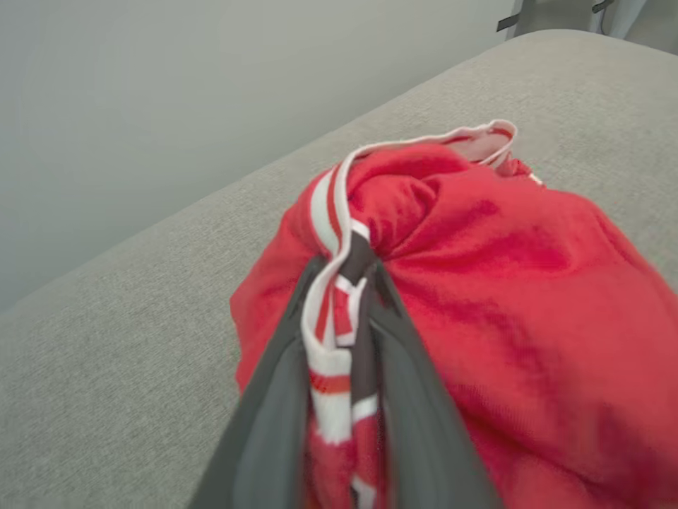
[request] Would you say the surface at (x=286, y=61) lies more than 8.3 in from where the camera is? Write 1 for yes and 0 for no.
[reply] 1
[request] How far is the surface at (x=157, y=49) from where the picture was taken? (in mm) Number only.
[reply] 342
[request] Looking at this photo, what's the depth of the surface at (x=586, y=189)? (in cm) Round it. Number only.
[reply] 25
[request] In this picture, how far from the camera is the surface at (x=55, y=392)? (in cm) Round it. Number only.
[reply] 17
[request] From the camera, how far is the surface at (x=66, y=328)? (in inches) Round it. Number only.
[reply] 8
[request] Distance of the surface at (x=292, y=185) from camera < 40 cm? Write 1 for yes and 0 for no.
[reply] 1
